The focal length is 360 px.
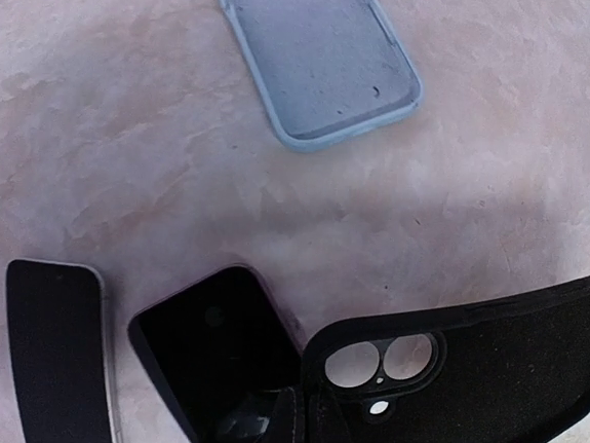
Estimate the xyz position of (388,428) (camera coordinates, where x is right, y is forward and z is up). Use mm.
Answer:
(30, 101, -66)

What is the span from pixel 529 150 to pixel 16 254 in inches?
11.60

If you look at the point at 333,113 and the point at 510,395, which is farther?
the point at 333,113

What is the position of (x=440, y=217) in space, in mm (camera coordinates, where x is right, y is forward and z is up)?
(70, 165, 2)

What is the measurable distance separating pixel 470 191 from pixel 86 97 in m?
0.212

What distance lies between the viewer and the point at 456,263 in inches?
6.39

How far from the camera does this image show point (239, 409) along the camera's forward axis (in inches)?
5.89

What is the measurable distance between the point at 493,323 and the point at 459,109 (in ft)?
0.380

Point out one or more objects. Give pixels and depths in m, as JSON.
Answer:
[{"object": "grey case", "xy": [320, 58], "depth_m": 0.169}, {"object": "black case", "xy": [474, 369], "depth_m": 0.102}]

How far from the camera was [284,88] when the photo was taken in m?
0.168

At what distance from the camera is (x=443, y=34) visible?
0.174 meters

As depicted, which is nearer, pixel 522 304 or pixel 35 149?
pixel 522 304

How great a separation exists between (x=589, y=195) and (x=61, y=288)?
0.295 m

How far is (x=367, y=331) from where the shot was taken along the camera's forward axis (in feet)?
0.311

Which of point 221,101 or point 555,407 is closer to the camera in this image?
point 555,407

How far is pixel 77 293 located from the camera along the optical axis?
0.502 feet

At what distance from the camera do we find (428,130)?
0.169m

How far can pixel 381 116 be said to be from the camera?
0.524 feet
